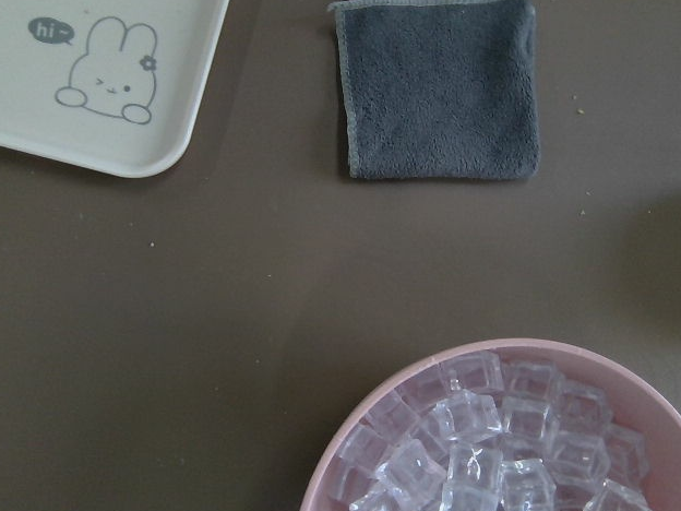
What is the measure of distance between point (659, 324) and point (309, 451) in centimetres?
24.4

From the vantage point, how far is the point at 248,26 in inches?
12.84

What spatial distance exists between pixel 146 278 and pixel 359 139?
15.8 centimetres

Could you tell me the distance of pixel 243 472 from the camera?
310mm

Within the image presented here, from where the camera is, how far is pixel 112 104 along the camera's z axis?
1.037 feet

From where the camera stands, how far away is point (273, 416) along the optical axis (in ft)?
1.029

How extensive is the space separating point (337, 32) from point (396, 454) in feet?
0.835

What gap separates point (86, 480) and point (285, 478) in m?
0.119

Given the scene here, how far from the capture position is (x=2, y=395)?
30.4 cm

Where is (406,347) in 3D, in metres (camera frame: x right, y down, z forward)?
(0.042, 0.059, 0.321)

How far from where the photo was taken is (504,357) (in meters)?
0.264

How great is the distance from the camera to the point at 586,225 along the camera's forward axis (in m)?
0.334

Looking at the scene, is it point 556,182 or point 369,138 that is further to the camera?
point 556,182

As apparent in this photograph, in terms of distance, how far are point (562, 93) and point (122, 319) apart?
0.320 m

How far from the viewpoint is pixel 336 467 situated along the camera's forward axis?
265 millimetres

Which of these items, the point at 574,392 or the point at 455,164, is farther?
the point at 455,164

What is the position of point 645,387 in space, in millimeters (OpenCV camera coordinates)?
(139, 60, 229)

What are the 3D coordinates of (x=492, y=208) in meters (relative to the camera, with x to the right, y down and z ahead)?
(0.100, -0.031, 0.331)

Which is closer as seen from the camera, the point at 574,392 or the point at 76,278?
the point at 574,392

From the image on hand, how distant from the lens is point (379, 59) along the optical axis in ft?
1.050

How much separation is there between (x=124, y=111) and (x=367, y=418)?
23.6 cm
